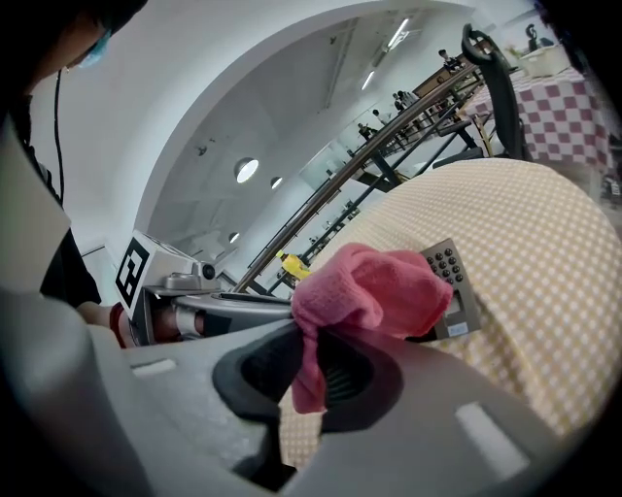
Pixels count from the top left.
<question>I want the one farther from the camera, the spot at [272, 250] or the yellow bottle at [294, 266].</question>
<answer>spot at [272, 250]</answer>
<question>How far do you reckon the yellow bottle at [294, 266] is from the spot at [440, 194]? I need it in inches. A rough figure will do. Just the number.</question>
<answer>25</answer>
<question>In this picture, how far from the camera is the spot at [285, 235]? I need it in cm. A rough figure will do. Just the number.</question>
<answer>118</answer>
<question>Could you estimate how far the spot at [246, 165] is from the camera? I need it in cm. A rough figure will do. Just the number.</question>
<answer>245</answer>
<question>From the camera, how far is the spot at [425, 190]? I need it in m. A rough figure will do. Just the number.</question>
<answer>0.47</answer>
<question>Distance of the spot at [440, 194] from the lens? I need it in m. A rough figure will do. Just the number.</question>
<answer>0.38</answer>
